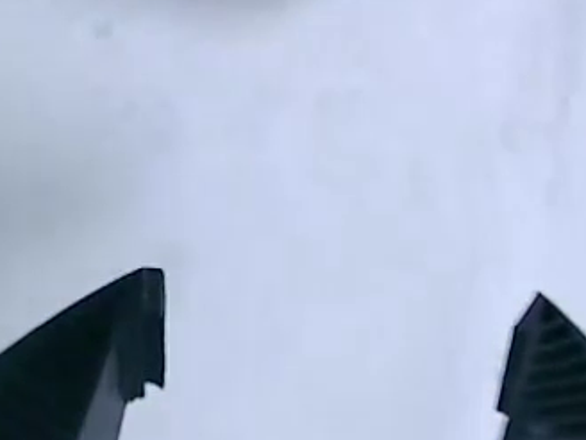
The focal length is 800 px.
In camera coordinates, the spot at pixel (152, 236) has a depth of 24.1 centimeters.
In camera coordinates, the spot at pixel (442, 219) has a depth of 25.7 centimeters.
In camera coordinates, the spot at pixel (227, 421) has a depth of 23.6 centimeters.
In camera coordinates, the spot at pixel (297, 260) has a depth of 24.8 centimeters.
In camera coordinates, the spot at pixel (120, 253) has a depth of 23.9 centimeters.
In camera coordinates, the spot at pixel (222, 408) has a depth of 23.6 centimeters.
